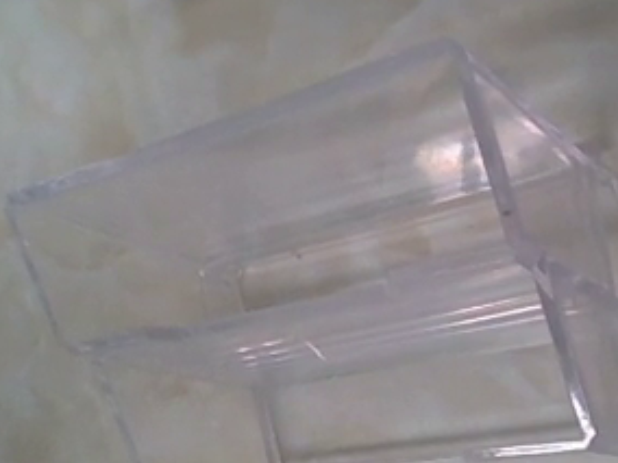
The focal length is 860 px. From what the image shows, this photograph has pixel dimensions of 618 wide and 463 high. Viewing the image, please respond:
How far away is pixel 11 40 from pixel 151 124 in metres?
0.06

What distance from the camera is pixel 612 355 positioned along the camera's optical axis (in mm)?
166

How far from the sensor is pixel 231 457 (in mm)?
236

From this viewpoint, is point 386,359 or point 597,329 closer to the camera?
point 597,329

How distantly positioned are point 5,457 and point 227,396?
0.10 meters

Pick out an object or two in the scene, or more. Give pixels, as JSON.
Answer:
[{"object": "clear plastic stand", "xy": [362, 301]}]

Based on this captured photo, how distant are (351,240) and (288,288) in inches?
0.91

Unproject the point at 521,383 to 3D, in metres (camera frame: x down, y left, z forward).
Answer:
(0.034, -0.047, 0.186)

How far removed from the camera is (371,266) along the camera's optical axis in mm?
206

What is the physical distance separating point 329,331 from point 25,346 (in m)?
0.11

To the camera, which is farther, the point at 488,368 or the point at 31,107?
the point at 31,107

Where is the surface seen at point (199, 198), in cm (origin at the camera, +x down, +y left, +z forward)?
(-0.8, 2.8, 23.4)

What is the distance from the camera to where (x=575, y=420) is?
0.18 metres

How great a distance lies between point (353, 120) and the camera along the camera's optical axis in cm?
20.5

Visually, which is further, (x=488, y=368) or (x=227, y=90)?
(x=227, y=90)

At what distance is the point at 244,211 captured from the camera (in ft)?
0.74

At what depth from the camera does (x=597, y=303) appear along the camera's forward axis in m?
0.15

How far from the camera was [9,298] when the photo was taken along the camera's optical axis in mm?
282
